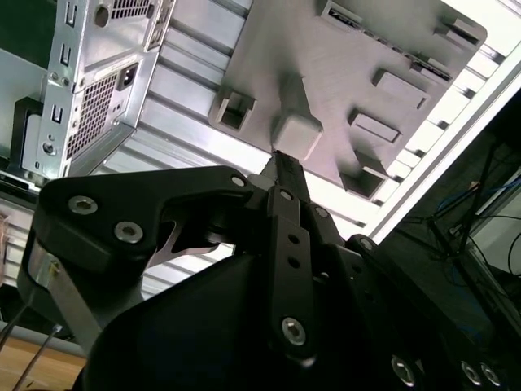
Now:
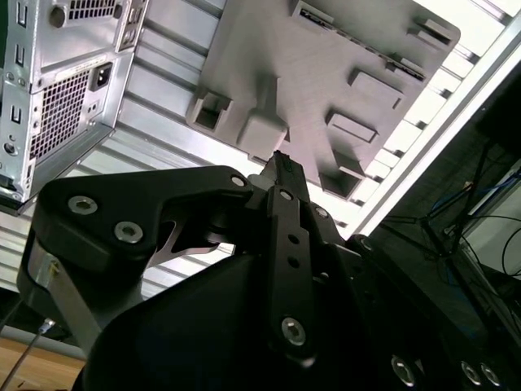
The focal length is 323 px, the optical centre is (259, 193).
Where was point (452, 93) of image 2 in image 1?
[475, 93]
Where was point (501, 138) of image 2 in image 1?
[508, 138]
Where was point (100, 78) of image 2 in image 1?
[126, 78]
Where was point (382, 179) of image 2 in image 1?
[402, 179]
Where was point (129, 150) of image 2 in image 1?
[149, 150]
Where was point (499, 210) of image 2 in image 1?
[505, 210]
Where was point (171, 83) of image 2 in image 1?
[194, 83]
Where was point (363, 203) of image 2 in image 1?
[382, 203]
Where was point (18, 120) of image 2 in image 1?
[58, 120]
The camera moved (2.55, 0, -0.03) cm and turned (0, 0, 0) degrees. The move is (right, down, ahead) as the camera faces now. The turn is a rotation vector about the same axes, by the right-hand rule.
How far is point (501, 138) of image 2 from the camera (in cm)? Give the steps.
In image 1: (508, 138)
Lens distortion: small
Corrected for the turn = (508, 138) rotated by (0, 0, 0) degrees = (508, 138)
Disparity in x = 508 - 501 = 7 px, too small to triangulate
Depth by eye ≈ 118.0 cm
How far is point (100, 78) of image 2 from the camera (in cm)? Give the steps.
In image 1: (126, 78)
Lens distortion: small
Corrected for the turn = (126, 78) rotated by (0, 0, 0) degrees = (126, 78)
Disparity in x = 126 - 100 = 26 px
Pixels from centre = 126 - 259 = -133 px
Depth = (focal length × move right - pixels from centre × move ahead) / disparity = (323 × 2.55 - (-133) × (-0.03)) / 26 = (823.65 - 3.99) / 26 = 819.66 / 26 = 31.5 cm
